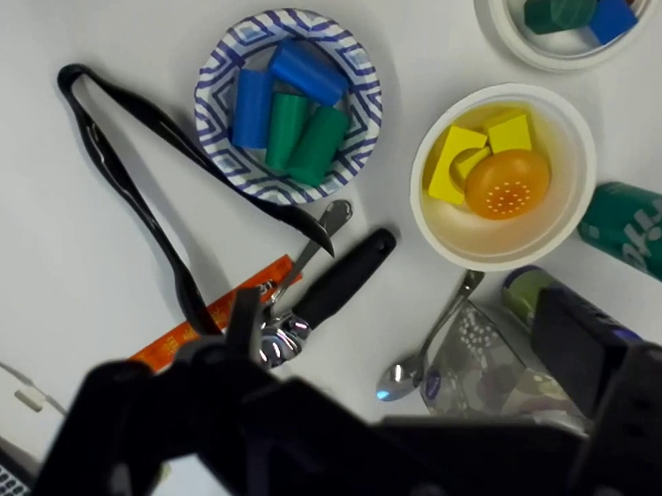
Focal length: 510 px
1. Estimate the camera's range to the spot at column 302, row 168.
41.6 centimeters
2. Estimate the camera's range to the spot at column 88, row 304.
46.8 centimeters
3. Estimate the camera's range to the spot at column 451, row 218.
46.9 centimeters
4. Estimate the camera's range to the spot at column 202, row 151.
43.5 centimeters
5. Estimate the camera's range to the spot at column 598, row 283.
53.4 centimeters
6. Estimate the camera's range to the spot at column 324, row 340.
51.5 centimeters
